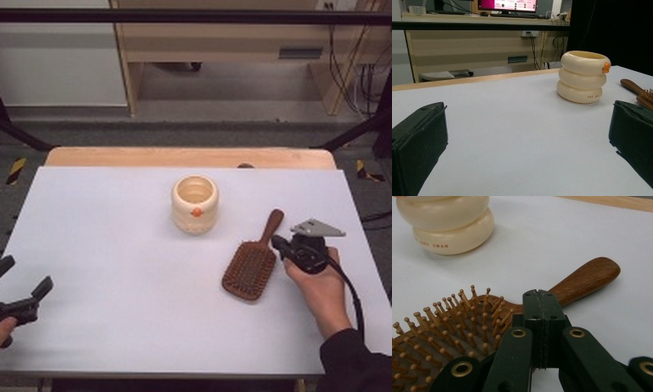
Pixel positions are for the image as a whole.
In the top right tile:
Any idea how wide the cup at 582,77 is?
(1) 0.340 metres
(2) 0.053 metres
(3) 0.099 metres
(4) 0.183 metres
3
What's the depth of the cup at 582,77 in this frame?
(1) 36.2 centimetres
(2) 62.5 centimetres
1
